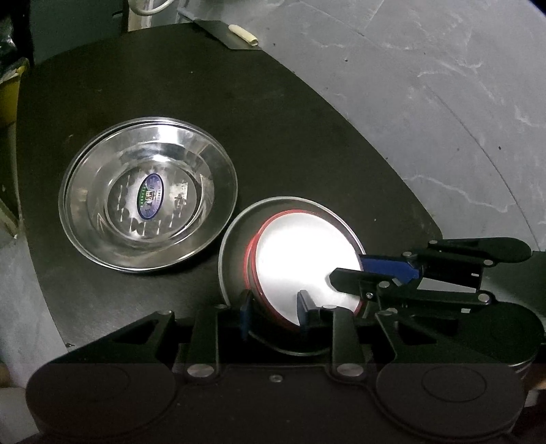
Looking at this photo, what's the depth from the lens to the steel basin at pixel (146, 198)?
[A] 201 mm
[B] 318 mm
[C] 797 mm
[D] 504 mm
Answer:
A
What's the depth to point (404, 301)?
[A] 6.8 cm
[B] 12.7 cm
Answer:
B
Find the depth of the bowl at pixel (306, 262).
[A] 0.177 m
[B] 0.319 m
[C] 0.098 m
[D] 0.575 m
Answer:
A
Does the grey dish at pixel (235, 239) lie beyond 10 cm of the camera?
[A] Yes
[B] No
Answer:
A
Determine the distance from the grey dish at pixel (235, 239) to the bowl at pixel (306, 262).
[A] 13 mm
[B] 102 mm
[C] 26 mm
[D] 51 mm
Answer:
D
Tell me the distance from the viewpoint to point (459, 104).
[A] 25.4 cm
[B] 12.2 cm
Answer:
A
